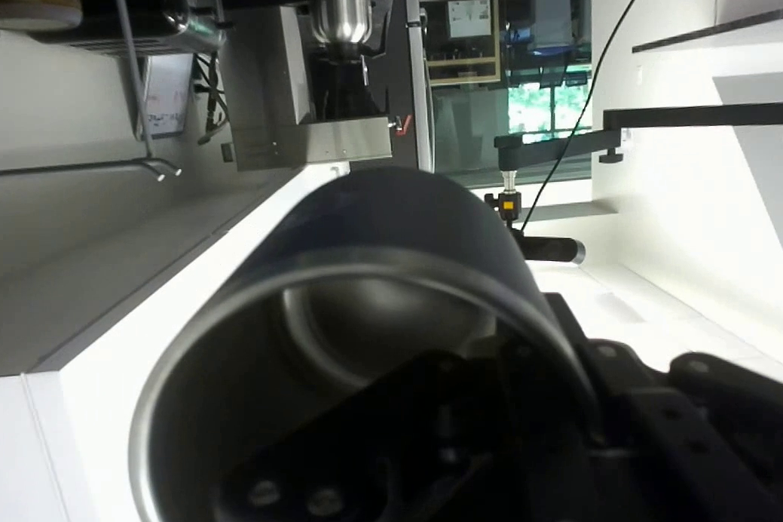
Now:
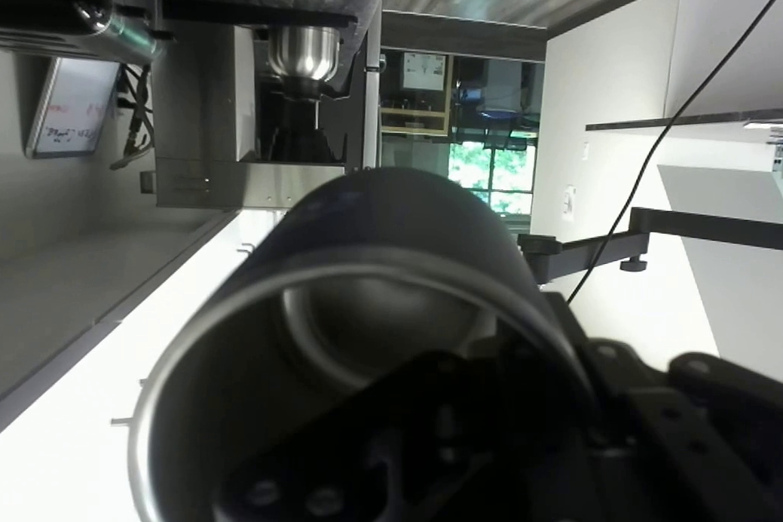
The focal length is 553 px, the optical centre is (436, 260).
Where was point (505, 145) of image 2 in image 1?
[562, 81]
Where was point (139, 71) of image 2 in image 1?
[208, 59]
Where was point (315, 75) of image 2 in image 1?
[353, 39]
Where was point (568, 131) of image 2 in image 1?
[620, 58]
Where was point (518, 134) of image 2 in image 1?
[574, 68]
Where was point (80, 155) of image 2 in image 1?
[174, 135]
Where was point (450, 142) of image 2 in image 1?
[506, 87]
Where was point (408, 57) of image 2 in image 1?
[453, 6]
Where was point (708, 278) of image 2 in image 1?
[772, 187]
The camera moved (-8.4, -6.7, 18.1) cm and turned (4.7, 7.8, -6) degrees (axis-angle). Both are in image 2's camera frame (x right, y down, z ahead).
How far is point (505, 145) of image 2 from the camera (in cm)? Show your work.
In image 1: (562, 81)
Lens distortion: small
Without the rotation = (562, 81) rotated by (-4.7, -7.8, 6) degrees = (498, 143)
Parallax in x = 498 - 505 = -7 px, too small to triangulate
Estimated depth ≈ 531.3 cm
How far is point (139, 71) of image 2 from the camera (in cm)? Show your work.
In image 1: (208, 59)
Lens distortion: small
Without the rotation = (208, 59) rotated by (-4.7, -7.8, 6) degrees = (144, 70)
Parallax in x = 144 - 139 = 5 px, too small to triangulate
Estimated depth ≈ 139.3 cm
